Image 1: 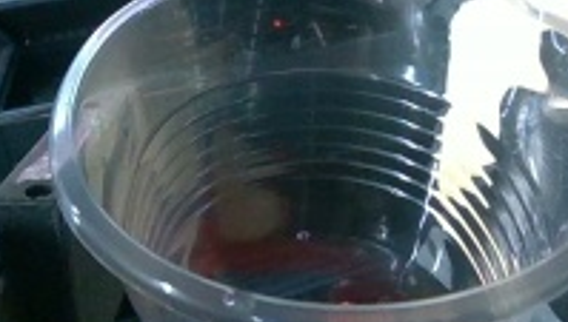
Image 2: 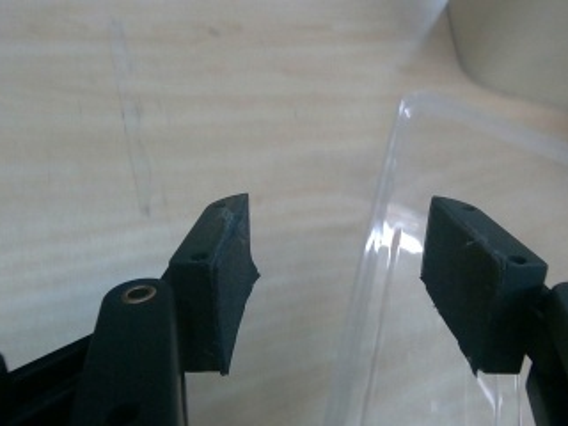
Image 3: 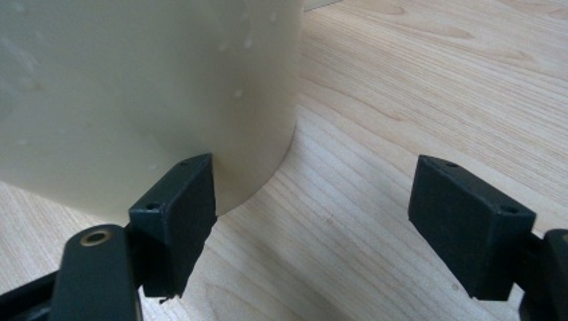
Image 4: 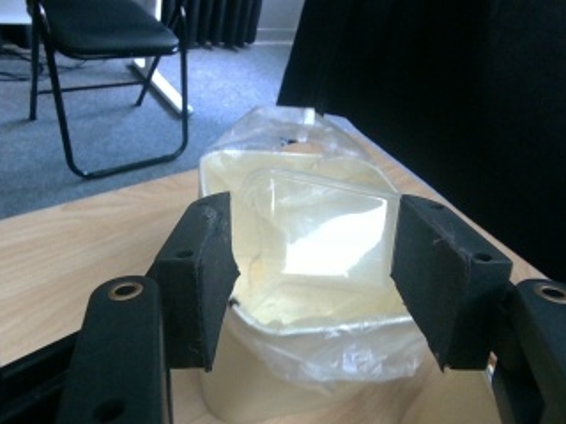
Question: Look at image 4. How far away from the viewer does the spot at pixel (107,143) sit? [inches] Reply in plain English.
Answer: Close to 54.9 inches.

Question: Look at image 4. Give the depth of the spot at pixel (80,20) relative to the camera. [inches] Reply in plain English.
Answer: About 43.1 inches from the camera.

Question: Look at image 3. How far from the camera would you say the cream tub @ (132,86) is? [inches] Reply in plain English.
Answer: I'd say 3.0 inches.

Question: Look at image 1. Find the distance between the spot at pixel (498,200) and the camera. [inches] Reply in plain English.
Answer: 4.4 inches from the camera.

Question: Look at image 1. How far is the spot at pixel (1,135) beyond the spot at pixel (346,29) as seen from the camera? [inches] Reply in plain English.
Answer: About 45.2 inches.

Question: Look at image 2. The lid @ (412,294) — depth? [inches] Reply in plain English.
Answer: Its depth is about 7.4 inches.

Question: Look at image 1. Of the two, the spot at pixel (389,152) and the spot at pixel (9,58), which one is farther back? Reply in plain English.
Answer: The spot at pixel (9,58) lies farther out.

